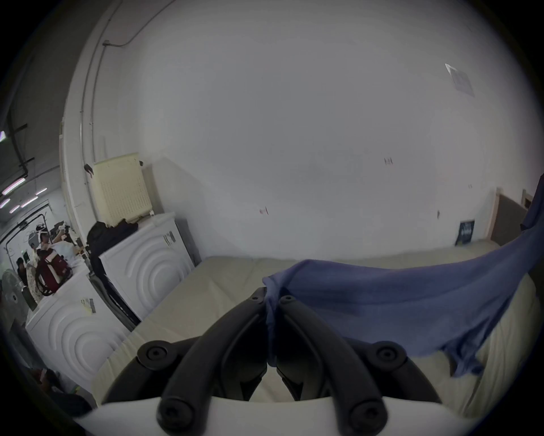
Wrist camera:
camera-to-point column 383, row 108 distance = 491 mm
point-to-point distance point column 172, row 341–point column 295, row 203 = 814 mm
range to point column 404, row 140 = 511 mm
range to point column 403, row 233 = 666 mm
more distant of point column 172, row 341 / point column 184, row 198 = point column 184, row 198
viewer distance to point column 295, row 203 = 788 mm
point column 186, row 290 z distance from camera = 683 mm
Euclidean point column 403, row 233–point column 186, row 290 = 1156 mm
